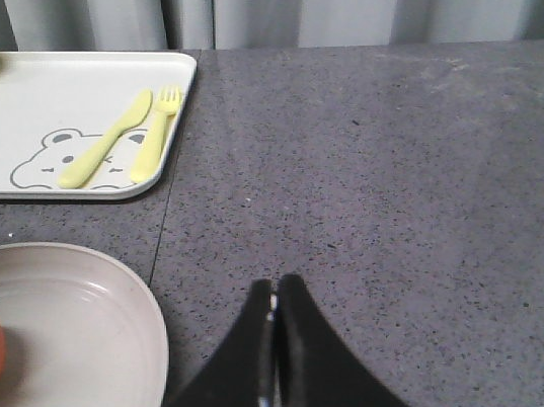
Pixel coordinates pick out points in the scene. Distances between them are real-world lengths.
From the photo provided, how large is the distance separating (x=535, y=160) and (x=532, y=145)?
2.5cm

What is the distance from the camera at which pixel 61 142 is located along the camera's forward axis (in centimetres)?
45.8

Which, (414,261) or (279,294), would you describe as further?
(414,261)

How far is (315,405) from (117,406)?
0.23 m

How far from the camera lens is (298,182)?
41.4 centimetres

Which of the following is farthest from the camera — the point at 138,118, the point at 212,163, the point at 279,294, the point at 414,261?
the point at 138,118

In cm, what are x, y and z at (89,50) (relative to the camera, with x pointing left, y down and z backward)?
(24.2, -20.3, -65.6)

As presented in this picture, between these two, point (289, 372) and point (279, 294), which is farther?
point (279, 294)

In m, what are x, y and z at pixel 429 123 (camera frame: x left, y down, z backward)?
(-0.153, -0.079, -0.485)

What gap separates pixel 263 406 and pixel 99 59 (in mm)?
591

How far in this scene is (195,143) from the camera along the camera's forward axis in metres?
0.46

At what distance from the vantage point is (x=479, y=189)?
40.4cm

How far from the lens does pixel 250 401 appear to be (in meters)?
0.07

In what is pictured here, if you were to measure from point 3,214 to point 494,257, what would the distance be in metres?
0.36

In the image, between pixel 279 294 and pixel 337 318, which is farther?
pixel 337 318

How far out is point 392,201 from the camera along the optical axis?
393mm

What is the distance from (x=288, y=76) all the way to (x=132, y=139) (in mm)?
204

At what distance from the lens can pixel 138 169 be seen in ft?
1.36

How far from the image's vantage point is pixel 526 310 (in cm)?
31.2

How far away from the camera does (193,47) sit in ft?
2.09

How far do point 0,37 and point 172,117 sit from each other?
1.086 ft

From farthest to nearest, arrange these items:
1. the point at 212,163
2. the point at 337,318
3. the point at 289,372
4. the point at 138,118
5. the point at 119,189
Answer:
the point at 138,118 > the point at 212,163 > the point at 119,189 > the point at 337,318 > the point at 289,372

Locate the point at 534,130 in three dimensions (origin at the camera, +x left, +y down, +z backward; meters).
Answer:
(-0.248, -0.070, -0.472)
